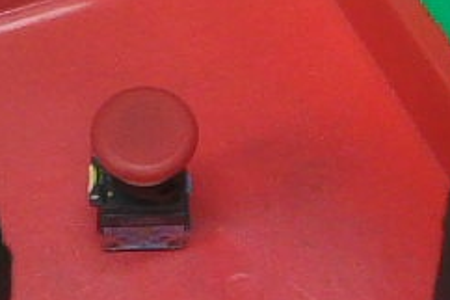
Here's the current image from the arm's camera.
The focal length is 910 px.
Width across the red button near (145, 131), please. 3.7 cm
